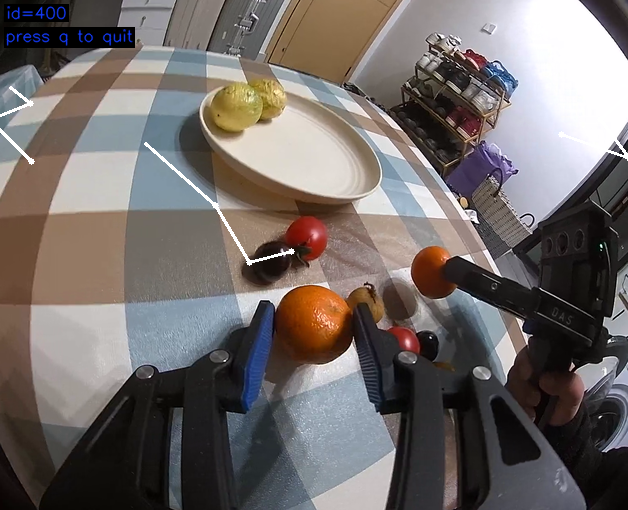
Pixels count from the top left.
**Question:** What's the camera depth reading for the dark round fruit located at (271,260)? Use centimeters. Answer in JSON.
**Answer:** {"value_cm": 15}

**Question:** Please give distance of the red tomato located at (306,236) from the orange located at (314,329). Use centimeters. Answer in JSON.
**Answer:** {"value_cm": 7}

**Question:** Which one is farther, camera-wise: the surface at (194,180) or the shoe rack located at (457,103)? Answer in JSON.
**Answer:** {"value": "shoe rack located at (457,103)"}

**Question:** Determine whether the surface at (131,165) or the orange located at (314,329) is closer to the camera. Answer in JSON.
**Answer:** {"value": "orange located at (314,329)"}

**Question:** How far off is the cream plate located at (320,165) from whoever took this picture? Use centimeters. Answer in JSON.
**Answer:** {"value_cm": 25}

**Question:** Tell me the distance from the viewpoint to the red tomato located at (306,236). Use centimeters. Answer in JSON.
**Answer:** {"value_cm": 16}

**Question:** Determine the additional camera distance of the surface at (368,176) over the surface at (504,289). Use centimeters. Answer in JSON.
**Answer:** {"value_cm": 12}

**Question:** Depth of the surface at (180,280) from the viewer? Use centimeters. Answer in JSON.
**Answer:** {"value_cm": 13}

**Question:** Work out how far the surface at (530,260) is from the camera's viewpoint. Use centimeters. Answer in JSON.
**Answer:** {"value_cm": 171}

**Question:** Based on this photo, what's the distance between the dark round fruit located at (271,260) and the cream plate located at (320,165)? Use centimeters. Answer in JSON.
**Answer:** {"value_cm": 15}

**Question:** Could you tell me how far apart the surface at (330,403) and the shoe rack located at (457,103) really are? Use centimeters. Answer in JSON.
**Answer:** {"value_cm": 187}

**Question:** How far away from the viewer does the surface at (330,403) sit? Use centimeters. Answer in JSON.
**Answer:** {"value_cm": 13}

